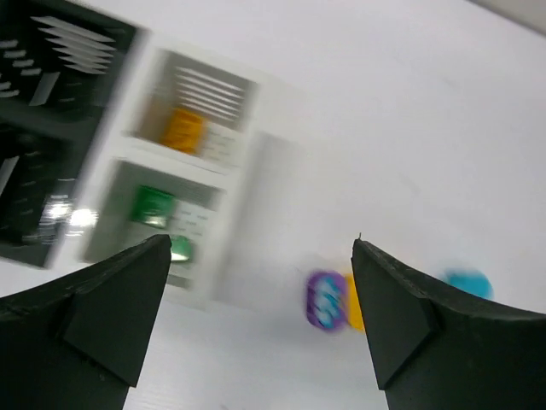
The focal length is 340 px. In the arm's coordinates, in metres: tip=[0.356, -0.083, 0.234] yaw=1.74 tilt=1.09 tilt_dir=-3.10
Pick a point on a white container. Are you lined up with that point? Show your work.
White container: at (233, 182)
Going straight down, the gripper lands at: (217, 261)
Offset right in the image ≈ -0.002 m
Offset up in the image ≈ 0.053 m
Image right, in the arm's axes = (cos(yaw), sin(yaw)) = (cos(1.74), sin(1.74)) = (-0.168, 0.986)
Image up, in the arm's axes = (-sin(yaw), cos(yaw)) = (-0.986, -0.168)
Move = offset right × image right + offset up × image up = -0.002 × (-0.168, 0.986) + 0.053 × (-0.986, -0.168) = (-0.052, -0.011) m
New position = tip + move = (0.356, -0.083) + (-0.052, -0.011) = (0.304, -0.094) m
Distance to move = √((-0.052)² + (-0.011)²) = 0.053 m
Lined up (within 0.02 m)? 0.053 ≥ 0.02, so no
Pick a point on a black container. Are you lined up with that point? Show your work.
Black container: at (51, 128)
Going straight down, the gripper lands at: (217, 261)
Offset right in the image ≈ -0.127 m
Offset up in the image ≈ 0.083 m
Image right, in the arm's axes = (cos(yaw), sin(yaw)) = (cos(1.74), sin(1.74)) = (-0.168, 0.986)
Image up, in the arm's axes = (-sin(yaw), cos(yaw)) = (-0.986, -0.168)
Move = offset right × image right + offset up × image up = -0.127 × (-0.168, 0.986) + 0.083 × (-0.986, -0.168) = (-0.061, -0.139) m
New position = tip + move = (0.356, -0.083) + (-0.061, -0.139) = (0.295, -0.222) m
Distance to move = √((-0.061)² + (-0.139)²) = 0.152 m
Lined up (within 0.02 m)? 0.152 ≥ 0.02, so no
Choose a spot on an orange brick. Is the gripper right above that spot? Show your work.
Orange brick: at (183, 130)
Going straight down, the gripper lands at: (217, 261)
Offset right in the image ≈ -0.043 m
Offset up in the image ≈ 0.127 m
Image right, in the arm's axes = (cos(yaw), sin(yaw)) = (cos(1.74), sin(1.74)) = (-0.168, 0.986)
Image up, in the arm's axes = (-sin(yaw), cos(yaw)) = (-0.986, -0.168)
Move = offset right × image right + offset up × image up = -0.043 × (-0.168, 0.986) + 0.127 × (-0.986, -0.168) = (-0.118, -0.064) m
New position = tip + move = (0.356, -0.083) + (-0.118, -0.064) = (0.238, -0.147) m
Distance to move = √((-0.118)² + (-0.064)²) = 0.134 m
Lined up (within 0.02 m)? 0.134 ≥ 0.02, so no
